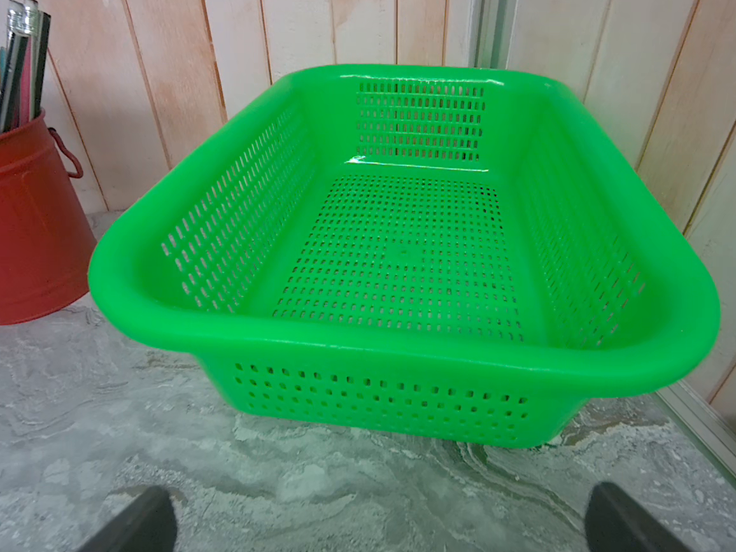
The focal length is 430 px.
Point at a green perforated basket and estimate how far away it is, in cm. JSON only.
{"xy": [409, 257], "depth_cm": 34.8}
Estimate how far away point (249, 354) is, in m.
0.16
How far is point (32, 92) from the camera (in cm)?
27.3
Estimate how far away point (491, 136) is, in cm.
44.4
